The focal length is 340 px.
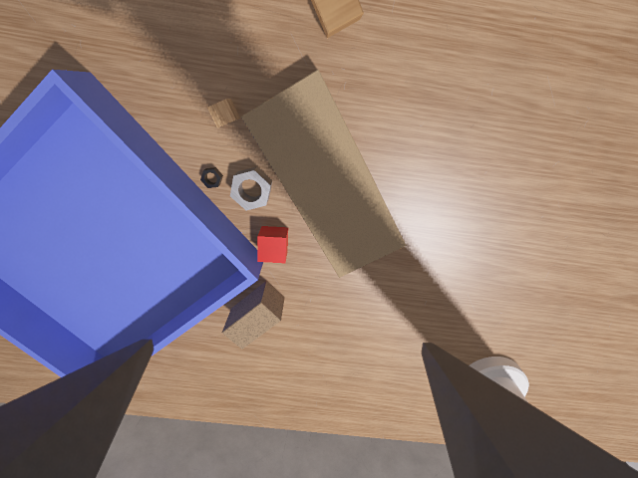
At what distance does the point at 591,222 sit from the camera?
0.394 metres

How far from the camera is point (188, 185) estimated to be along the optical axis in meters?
0.359

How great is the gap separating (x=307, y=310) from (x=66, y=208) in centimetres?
29.9

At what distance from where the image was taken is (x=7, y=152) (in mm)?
328

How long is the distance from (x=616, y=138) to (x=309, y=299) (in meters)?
0.376

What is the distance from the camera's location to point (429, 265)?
415 millimetres

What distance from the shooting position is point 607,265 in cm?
41.7

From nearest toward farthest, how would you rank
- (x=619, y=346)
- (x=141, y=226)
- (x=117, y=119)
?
(x=117, y=119) → (x=141, y=226) → (x=619, y=346)

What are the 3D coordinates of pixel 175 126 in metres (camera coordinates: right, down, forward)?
(-0.146, -0.114, 0.350)

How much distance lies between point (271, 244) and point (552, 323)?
380mm

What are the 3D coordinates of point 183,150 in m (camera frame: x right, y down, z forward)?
(-0.141, -0.092, 0.360)

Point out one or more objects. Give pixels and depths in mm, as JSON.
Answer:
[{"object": "bin", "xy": [104, 231], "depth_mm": 392}, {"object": "box", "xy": [324, 174], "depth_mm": 342}, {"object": "block", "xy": [337, 14], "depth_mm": 284}, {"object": "nut", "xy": [243, 196], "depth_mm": 367}, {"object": "cube", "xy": [272, 244], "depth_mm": 370}]

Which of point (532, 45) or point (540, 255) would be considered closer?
point (532, 45)

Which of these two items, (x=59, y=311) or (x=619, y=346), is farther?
(x=619, y=346)

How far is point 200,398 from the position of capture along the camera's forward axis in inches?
19.71

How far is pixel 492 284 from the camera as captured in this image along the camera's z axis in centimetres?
42.6

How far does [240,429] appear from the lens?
0.662 m

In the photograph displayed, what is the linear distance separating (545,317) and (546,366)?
0.087m
